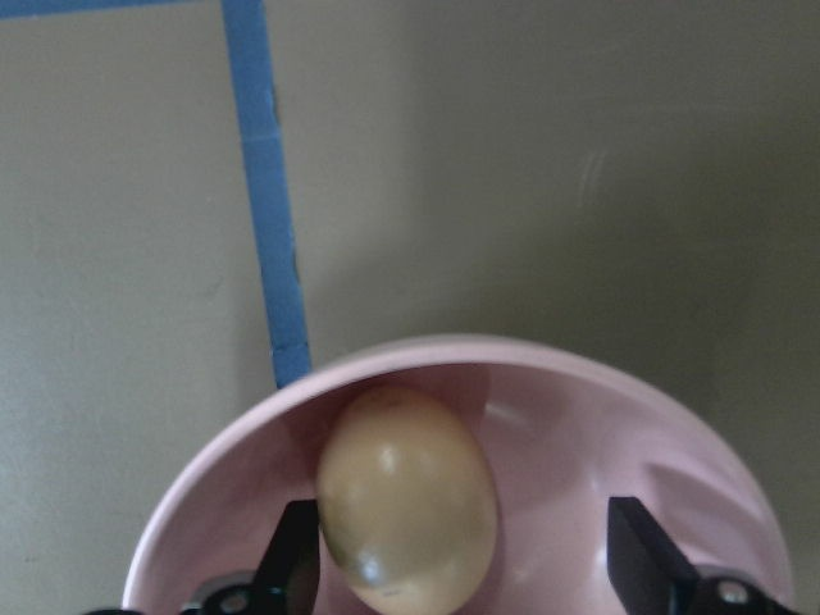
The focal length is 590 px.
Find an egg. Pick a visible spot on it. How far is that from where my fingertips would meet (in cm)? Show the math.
Where the fingertips would meet: pixel (459, 522), depth ~ 16.0 cm
Egg: pixel (405, 487), depth ~ 12.8 cm
Ahead = object depth - fingertip depth = 12.8 - 16.0 = -3.2 cm
Right of the fingertips ~ -1.4 cm
Down from the fingertips ~ -1.9 cm
Straight-line distance = sqrt(ahead**2 + right**2 + down**2) = sqrt((-3.2)**2 + (-1.4)**2 + (-1.9)**2) = 4.0 cm
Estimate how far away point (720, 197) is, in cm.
15.5
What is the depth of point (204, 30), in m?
0.143
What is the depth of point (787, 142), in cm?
15.3
